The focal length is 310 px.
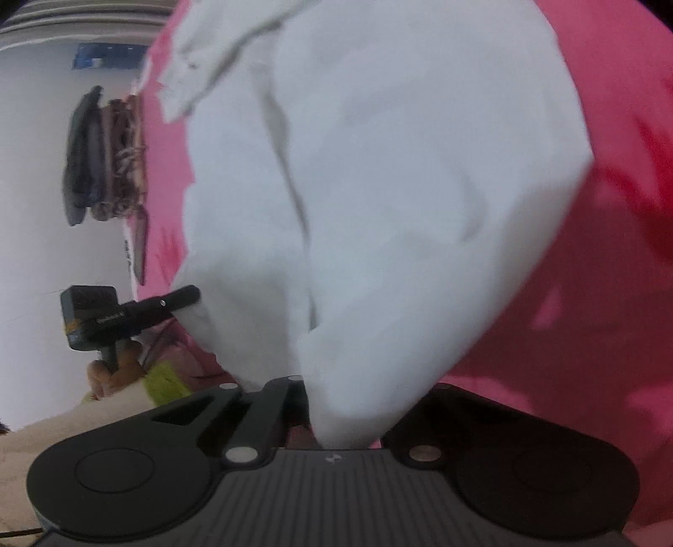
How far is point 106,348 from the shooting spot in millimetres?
318

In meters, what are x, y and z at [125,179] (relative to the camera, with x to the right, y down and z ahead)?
(-0.432, -0.220, 0.494)

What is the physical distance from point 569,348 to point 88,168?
0.72 metres

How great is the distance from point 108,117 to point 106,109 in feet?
0.07

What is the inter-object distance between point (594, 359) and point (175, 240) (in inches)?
20.97

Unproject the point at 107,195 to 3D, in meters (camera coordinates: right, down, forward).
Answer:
(-0.457, -0.181, 0.472)

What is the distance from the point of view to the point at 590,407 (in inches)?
4.88

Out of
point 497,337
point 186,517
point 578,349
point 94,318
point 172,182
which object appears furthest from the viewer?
point 172,182

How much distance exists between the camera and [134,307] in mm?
322

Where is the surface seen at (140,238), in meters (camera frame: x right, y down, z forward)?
(-0.421, -0.104, 0.562)

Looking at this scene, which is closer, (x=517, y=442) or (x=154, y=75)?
(x=517, y=442)

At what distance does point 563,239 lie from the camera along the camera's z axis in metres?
0.13

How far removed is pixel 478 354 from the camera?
0.17 metres

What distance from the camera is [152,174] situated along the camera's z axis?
0.50 m

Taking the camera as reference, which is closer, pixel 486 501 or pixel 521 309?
pixel 486 501

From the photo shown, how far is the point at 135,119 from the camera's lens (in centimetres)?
48.6

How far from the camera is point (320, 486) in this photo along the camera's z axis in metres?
0.05

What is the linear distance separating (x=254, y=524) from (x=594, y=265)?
6.70 inches

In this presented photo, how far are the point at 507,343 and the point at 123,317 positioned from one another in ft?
1.27

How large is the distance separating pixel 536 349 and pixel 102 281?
155.8 centimetres

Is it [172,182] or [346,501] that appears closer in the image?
[346,501]

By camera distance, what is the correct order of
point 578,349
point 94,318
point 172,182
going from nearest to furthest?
point 578,349 → point 94,318 → point 172,182

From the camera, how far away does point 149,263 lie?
22.39 inches
